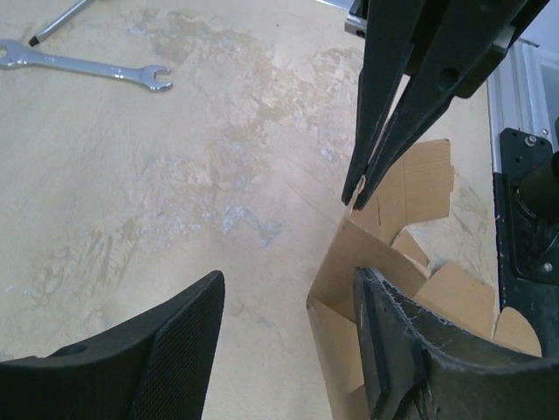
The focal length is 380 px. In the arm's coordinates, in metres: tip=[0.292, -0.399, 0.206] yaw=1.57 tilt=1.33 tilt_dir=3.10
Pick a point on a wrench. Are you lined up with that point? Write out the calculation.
Wrench: pixel (21, 57)
Where the gripper would land if it went straight down: (260, 346)
Offset right in the image ≈ -0.257 m
Offset up in the image ≈ 0.262 m
Image right, in the arm's axes = (cos(yaw), sin(yaw)) = (cos(1.57), sin(1.57)) = (0.001, 1.000)
Image up, in the arm's axes = (-sin(yaw), cos(yaw)) = (-1.000, 0.001)
Move = offset right × image right + offset up × image up = -0.257 × (0.001, 1.000) + 0.262 × (-1.000, 0.001) = (-0.262, -0.257) m
Goal = tip + move = (0.292, -0.399) + (-0.262, -0.257) = (0.030, -0.656) m
Length of the move = √((-0.262)² + (-0.257)²) = 0.367 m
Lined up (within 0.02 m)? 0.367 ≥ 0.02, so no
